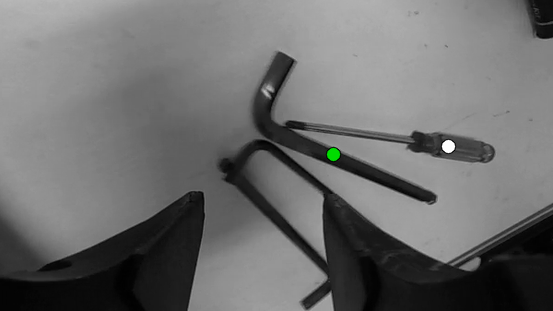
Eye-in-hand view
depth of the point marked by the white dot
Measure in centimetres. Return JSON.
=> {"answer_cm": 25.9}
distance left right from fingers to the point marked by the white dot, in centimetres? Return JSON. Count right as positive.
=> {"right_cm": 12.9}
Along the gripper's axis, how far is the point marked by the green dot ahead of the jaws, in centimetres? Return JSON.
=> {"answer_cm": 7.0}
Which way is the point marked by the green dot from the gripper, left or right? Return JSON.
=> {"answer": "right"}
